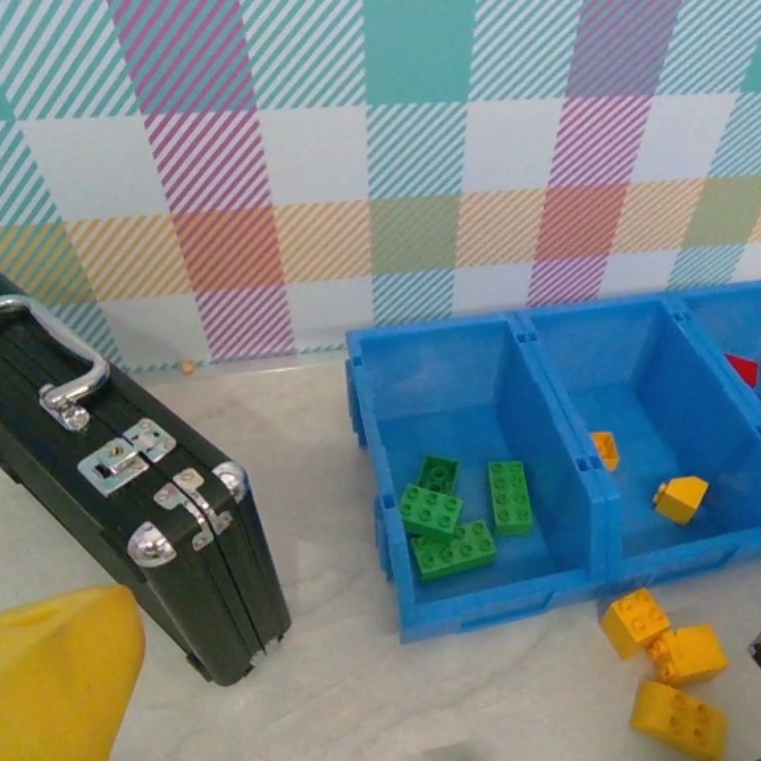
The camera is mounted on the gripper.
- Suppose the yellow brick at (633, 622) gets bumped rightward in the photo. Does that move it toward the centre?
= no
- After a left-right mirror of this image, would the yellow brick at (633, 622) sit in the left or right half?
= left
